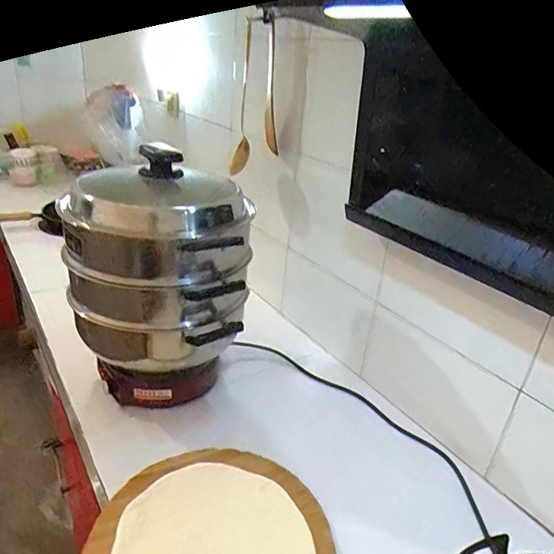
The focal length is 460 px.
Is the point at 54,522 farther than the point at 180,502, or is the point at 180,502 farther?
the point at 54,522

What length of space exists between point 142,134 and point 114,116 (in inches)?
6.42

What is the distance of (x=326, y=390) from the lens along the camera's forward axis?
3.597 ft

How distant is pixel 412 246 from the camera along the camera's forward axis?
0.869 metres

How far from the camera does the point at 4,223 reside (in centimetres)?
164.8

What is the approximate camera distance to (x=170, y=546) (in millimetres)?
653

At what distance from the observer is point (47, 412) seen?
1700mm

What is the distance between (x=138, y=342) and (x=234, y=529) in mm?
356

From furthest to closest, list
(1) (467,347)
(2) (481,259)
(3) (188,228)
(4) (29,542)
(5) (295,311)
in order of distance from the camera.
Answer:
(4) (29,542) > (5) (295,311) > (1) (467,347) > (3) (188,228) > (2) (481,259)

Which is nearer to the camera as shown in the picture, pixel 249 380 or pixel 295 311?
pixel 249 380

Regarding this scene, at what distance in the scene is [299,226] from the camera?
4.078ft

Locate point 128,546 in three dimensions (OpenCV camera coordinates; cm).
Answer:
(-20.9, 38.1, 64.4)

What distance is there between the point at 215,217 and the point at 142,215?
122mm

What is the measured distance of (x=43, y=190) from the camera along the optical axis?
2.191 m

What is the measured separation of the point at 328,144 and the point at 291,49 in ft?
0.759

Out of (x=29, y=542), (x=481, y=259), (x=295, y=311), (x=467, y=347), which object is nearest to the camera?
(x=481, y=259)

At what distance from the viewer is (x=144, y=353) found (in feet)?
2.786

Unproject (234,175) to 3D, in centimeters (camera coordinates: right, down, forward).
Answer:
(-10.6, -25.4, 114.1)

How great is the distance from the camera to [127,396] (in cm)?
92.1

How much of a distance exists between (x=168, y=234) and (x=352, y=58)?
0.609m

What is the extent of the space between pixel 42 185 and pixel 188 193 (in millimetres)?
1573

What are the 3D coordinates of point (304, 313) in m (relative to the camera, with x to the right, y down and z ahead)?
(0.082, 0.109, 1.343)

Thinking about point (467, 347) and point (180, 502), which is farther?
point (467, 347)
